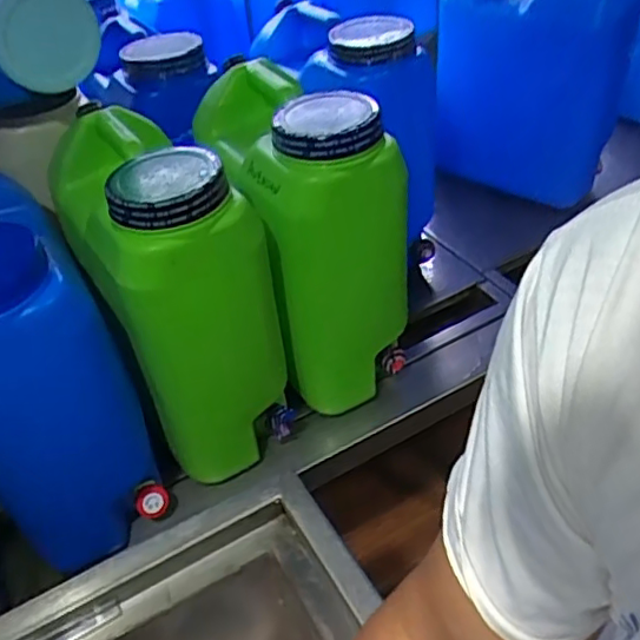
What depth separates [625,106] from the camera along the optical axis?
1386mm

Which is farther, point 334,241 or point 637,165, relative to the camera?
point 637,165

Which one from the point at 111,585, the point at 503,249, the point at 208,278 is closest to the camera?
the point at 111,585

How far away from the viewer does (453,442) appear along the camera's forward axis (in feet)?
5.81

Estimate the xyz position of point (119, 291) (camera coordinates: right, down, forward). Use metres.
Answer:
(-0.209, -0.029, 0.702)

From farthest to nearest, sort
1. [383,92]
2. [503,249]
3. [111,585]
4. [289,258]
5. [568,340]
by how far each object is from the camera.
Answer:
[503,249] → [383,92] → [289,258] → [111,585] → [568,340]

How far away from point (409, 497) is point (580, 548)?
1.47 metres

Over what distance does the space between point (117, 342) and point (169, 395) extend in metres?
0.11

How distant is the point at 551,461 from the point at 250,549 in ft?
1.28

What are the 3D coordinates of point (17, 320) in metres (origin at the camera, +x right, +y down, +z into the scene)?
(-0.276, 0.000, 0.613)

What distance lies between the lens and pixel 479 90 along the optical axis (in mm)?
1269

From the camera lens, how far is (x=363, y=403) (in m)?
1.02

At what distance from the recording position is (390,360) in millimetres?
1016

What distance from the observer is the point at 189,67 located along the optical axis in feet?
3.56

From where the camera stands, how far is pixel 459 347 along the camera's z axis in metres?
1.12

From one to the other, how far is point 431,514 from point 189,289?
1.17m

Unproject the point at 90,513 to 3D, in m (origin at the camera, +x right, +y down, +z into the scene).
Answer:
(-0.289, 0.243, 0.847)

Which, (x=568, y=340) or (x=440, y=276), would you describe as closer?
(x=568, y=340)

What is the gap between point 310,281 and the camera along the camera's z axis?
845 millimetres

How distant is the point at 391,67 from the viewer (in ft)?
3.23

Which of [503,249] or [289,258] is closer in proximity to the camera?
[289,258]

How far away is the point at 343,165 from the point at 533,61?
70.7cm

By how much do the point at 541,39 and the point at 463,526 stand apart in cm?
115.0
